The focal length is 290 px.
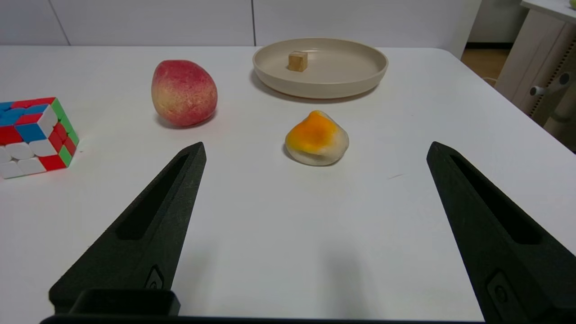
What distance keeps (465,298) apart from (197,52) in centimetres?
57.0

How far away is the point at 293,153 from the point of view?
306mm

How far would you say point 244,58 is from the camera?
0.550 m

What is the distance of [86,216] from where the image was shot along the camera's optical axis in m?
0.247

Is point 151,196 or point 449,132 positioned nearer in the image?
point 151,196

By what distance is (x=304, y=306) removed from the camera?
0.625ft

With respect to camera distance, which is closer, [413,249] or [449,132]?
[413,249]

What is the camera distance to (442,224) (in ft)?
0.806

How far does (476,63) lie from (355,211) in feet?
10.468

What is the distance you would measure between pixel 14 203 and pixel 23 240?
53 millimetres

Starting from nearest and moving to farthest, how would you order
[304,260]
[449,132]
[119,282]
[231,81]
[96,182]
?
[119,282], [304,260], [96,182], [449,132], [231,81]

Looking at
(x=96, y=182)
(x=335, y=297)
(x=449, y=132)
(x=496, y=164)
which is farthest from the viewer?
(x=449, y=132)

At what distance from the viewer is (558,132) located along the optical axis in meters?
1.090

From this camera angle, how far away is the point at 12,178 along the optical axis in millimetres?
282

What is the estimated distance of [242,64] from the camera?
526mm

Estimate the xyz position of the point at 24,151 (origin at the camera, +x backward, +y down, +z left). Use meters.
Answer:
(-0.274, -0.013, 0.250)

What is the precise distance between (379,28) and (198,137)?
1.481 ft

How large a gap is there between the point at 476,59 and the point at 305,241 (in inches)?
132.56

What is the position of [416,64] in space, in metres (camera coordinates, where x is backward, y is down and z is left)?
(-0.538, -0.187, -0.233)

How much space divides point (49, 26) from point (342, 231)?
701mm

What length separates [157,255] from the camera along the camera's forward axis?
8.2 centimetres

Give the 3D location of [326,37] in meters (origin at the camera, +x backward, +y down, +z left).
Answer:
(-0.545, -0.239, -0.067)

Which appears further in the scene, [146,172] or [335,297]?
[146,172]
